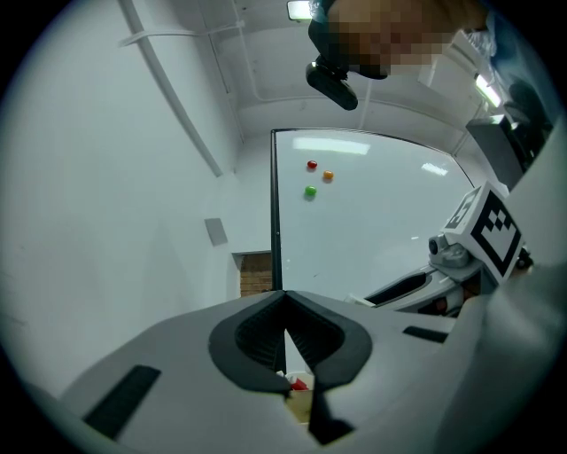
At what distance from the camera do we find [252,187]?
4.056ft

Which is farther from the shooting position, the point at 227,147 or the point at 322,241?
the point at 227,147

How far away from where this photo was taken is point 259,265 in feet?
3.516

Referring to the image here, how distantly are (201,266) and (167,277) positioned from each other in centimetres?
27.9

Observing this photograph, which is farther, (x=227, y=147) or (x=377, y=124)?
(x=377, y=124)

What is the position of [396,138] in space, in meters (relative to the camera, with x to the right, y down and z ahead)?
(0.529, -0.416, 0.446)

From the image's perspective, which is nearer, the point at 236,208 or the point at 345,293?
the point at 345,293

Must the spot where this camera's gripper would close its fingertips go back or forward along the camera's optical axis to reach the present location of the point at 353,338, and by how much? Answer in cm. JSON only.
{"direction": "back", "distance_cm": 6.9}

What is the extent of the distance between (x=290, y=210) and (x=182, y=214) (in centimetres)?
72.7

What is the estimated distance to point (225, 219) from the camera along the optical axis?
959 millimetres

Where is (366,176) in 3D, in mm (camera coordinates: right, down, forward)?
(242, -150, 341)

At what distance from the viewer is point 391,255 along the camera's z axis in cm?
24.6

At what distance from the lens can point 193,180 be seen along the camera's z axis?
794mm

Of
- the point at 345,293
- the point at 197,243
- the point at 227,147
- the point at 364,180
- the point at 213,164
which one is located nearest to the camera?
the point at 345,293

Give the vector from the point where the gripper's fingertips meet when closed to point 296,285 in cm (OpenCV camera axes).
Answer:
(1.6, 5.7, 12.8)

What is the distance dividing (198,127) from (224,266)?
1037mm

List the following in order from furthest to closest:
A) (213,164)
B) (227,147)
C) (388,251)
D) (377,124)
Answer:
(377,124) > (227,147) > (213,164) > (388,251)

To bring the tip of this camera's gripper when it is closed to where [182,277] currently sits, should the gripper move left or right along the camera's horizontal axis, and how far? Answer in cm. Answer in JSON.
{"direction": "left", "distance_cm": 57.5}

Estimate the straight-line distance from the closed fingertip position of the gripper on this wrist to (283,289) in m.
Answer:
0.141

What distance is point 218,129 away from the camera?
1.002 metres

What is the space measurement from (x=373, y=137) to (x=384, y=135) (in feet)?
0.339

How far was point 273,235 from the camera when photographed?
28.0 centimetres

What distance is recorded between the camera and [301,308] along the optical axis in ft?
0.264

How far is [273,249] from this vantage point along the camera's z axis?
26.8cm

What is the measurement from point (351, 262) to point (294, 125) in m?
1.916

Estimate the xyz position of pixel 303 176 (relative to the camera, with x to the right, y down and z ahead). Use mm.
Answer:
(54, -140, 348)

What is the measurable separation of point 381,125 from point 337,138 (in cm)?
197.8
